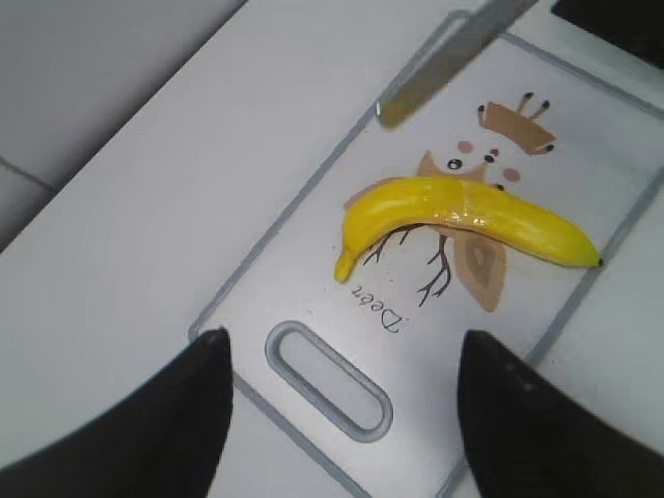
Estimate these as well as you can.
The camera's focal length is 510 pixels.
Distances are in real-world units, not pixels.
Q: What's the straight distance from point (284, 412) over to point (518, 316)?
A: 0.184 m
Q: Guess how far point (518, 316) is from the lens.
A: 0.370 m
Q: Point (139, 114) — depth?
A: 0.479 m
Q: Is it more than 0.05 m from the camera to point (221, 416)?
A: yes
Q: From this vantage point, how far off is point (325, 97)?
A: 0.452 m
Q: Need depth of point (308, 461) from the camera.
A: 0.369 m
